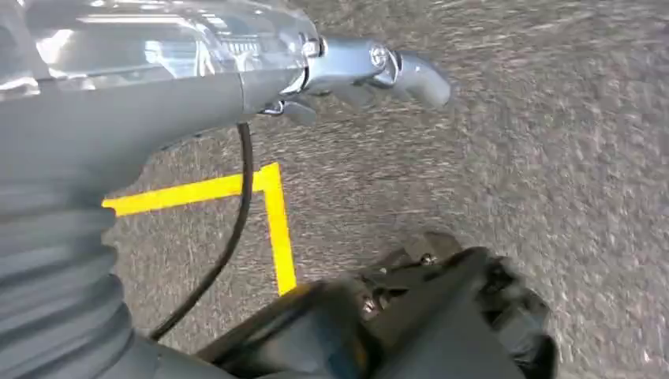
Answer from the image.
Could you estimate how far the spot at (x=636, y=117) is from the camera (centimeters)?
38.8 cm.
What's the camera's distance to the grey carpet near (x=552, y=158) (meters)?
0.407 m.
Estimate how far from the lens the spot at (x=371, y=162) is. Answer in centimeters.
45.3 cm.
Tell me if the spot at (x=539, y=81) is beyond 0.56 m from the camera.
No.
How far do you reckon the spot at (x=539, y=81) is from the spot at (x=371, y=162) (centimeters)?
22.7 cm.
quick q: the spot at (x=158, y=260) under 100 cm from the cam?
Yes.
